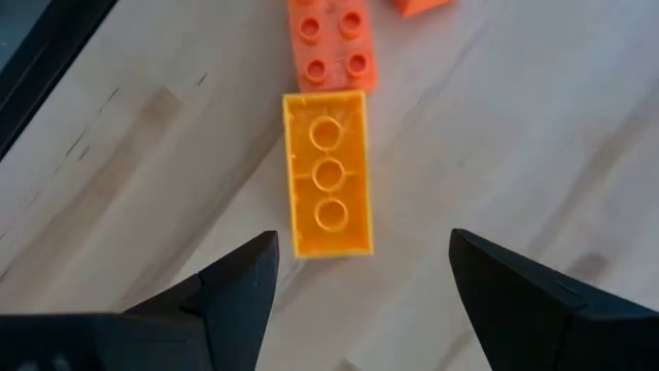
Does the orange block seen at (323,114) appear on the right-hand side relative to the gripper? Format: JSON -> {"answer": false}
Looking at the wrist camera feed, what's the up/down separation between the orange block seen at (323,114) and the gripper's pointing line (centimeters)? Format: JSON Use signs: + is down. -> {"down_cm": -3.4}
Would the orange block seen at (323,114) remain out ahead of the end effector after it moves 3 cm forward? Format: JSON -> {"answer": true}
